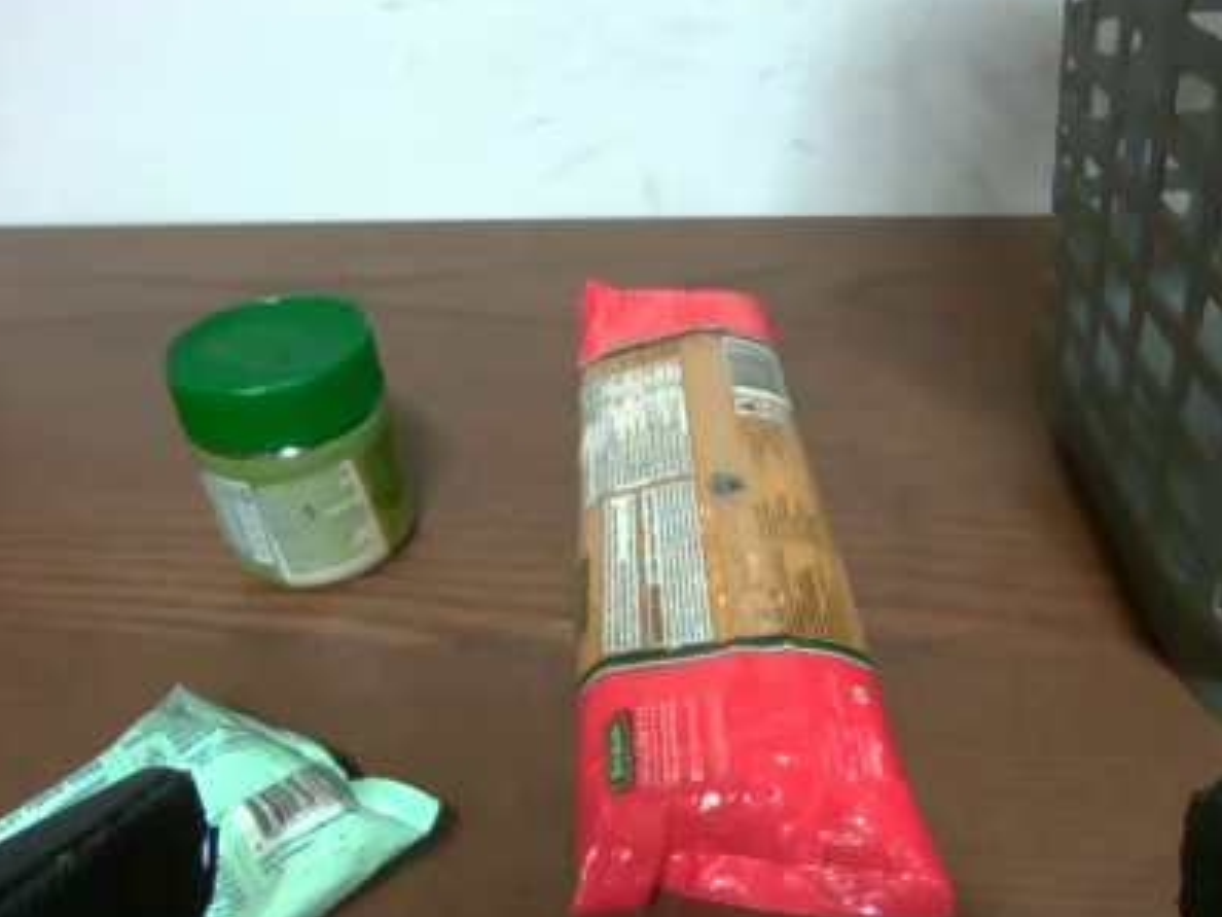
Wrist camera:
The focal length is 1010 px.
The true width of the green-lidded jar is 6.1 centimetres.
Seen from the camera, the pale green pouch lies at a depth of 24.0 centimetres.
A straight line from the pale green pouch at column 310, row 825 to the green-lidded jar at column 270, row 368 would be 14.6 centimetres long.
